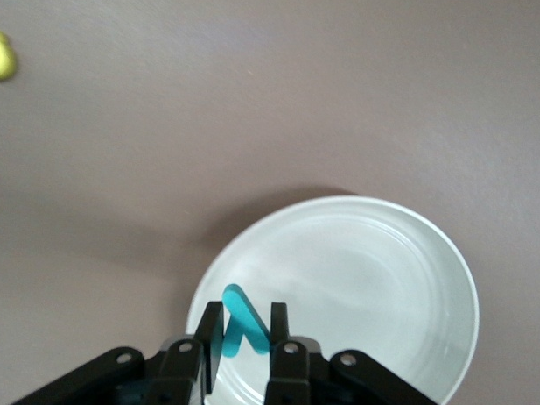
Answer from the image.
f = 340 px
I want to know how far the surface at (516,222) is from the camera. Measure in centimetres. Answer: 24.5 centimetres
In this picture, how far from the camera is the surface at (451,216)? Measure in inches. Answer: 9.5 inches
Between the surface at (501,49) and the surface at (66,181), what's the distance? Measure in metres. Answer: 0.294 metres
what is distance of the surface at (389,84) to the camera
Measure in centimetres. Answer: 21.8 centimetres
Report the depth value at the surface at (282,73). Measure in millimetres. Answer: 212 millimetres
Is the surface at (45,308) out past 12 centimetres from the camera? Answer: yes
